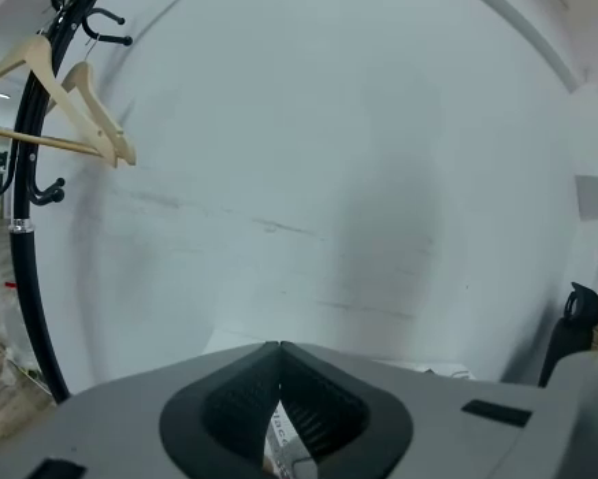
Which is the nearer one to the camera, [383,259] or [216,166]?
[216,166]

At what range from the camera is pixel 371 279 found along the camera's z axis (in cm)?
47.5

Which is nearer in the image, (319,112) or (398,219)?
(319,112)

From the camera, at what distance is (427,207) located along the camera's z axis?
462 mm

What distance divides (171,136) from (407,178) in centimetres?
54.1

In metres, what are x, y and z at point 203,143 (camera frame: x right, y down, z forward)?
(-0.202, -0.209, 0.391)

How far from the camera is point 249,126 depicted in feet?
1.299

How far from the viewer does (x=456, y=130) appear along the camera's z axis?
43.9 centimetres

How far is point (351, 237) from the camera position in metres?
0.454

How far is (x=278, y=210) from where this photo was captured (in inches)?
16.91

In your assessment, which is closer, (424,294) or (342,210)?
(342,210)

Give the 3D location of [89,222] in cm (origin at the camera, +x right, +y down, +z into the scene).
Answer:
(-54.2, -4.5, 38.4)

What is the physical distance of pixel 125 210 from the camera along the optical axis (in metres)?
0.393

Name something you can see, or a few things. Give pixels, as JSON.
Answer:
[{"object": "black coat rack", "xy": [25, 171]}]

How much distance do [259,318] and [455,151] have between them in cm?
64.3

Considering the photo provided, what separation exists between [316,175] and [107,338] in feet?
2.483

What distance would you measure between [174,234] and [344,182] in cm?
39.3

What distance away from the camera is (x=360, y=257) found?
464 mm
